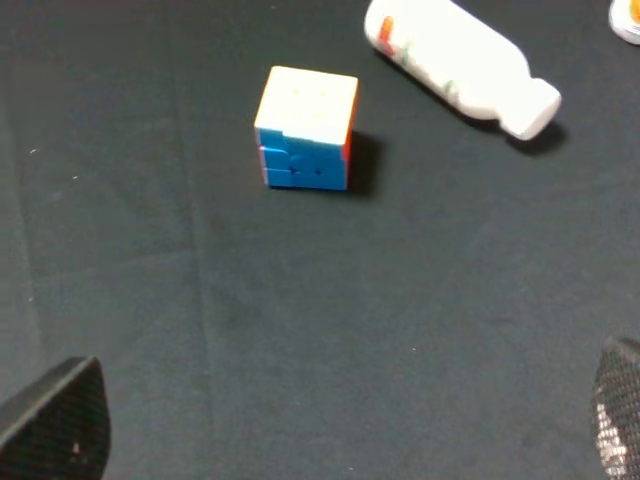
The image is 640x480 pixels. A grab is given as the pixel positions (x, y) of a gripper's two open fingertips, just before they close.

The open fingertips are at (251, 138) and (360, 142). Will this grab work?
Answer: Yes

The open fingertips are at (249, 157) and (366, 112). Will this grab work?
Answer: Yes

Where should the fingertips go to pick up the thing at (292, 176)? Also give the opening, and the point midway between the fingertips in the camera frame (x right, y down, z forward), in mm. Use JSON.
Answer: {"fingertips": [[250, 125], [366, 139]], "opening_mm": 80, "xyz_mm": [-8, -71, 414]}

